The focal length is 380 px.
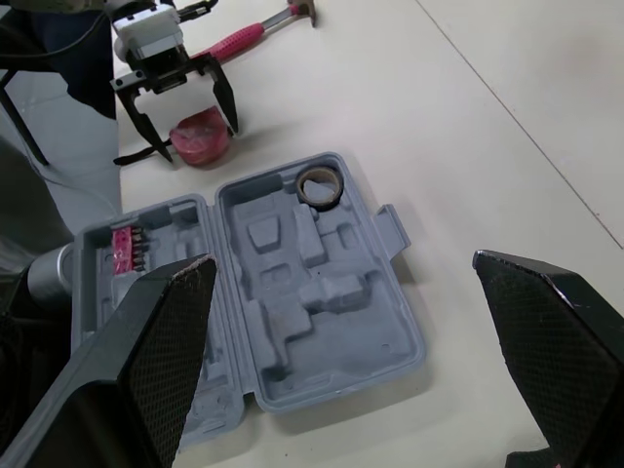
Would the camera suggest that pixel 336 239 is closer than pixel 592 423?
No

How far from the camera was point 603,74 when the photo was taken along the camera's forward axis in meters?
0.404

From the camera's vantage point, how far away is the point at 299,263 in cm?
31.6

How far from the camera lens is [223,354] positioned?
0.894 feet

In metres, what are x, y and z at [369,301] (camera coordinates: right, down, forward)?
(0.042, 0.053, 0.296)

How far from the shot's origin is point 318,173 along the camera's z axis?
1.153ft

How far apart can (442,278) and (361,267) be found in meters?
0.066

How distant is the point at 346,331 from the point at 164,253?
0.174 m

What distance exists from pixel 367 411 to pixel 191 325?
217mm

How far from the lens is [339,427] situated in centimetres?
26.0

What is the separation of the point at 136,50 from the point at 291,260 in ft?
0.730

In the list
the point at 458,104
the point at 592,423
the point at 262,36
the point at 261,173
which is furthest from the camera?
the point at 262,36

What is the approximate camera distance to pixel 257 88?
0.439 meters

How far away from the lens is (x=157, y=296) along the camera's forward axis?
70 millimetres

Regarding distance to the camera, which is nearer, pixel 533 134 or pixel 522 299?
pixel 522 299

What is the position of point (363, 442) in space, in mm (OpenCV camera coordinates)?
(33, 140, 254)

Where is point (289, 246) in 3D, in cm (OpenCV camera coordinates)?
(-2.2, 1.1, 32.6)

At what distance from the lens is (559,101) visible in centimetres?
39.0

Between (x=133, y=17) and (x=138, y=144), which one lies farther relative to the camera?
(x=138, y=144)

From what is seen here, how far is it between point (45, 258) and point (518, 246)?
472mm

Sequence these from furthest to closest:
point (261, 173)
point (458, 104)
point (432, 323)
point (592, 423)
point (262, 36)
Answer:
point (262, 36), point (458, 104), point (261, 173), point (432, 323), point (592, 423)

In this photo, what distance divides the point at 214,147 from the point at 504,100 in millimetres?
306

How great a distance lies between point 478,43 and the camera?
1.462 ft
